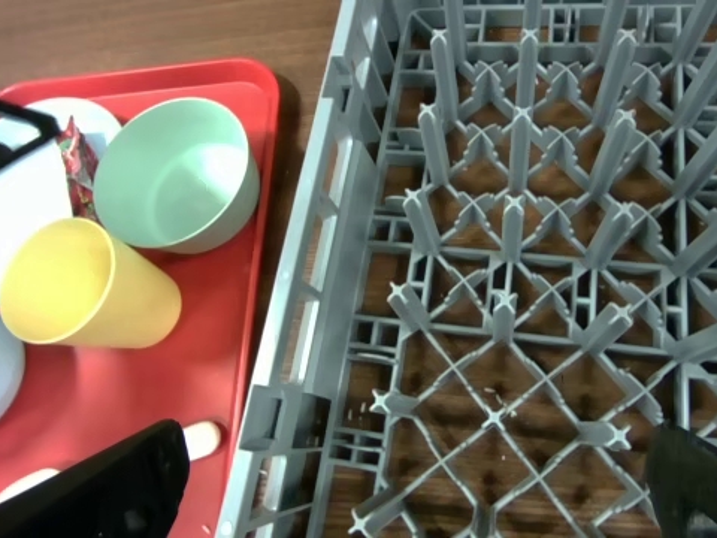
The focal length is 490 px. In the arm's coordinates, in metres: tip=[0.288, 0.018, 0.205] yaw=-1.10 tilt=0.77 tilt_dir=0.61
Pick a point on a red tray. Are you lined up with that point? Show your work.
Red tray: at (97, 393)
Going straight down, the gripper lands at: (464, 439)
Offset right in the picture ≈ -0.262 m
Offset up in the picture ≈ 0.027 m
Picture right, in the arm's axes = (cos(yaw), sin(yaw)) = (cos(-1.10), sin(-1.10)) = (0.454, -0.891)
Picture up, in the arm's axes = (-sin(yaw), cos(yaw)) = (0.891, 0.454)
Move = offset right · picture right + offset up · picture up = -0.262 · (0.454, -0.891) + 0.027 · (0.891, 0.454) = (-0.095, 0.246) m
Target = tip + move = (0.288, 0.018) + (-0.095, 0.246) = (0.193, 0.264) m
Distance to move = √((-0.095)² + 0.246²) = 0.264 m
Lined up (within 0.02 m)? 0.264 ≥ 0.02, so no
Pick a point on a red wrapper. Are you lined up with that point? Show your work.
Red wrapper: at (81, 159)
Going straight down, the gripper lands at: (464, 439)
Offset right in the picture ≈ -0.301 m
Offset up in the picture ≈ 0.208 m
Picture right, in the arm's axes = (cos(yaw), sin(yaw)) = (cos(-1.10), sin(-1.10)) = (0.454, -0.891)
Picture up, in the arm's axes = (-sin(yaw), cos(yaw)) = (0.891, 0.454)
Move = offset right · picture right + offset up · picture up = -0.301 · (0.454, -0.891) + 0.208 · (0.891, 0.454) = (0.049, 0.363) m
Target = tip + move = (0.288, 0.018) + (0.049, 0.363) = (0.337, 0.381) m
Distance to move = √(0.049² + 0.363²) = 0.366 m
Lined up (within 0.02 m)? 0.366 ≥ 0.02, so no
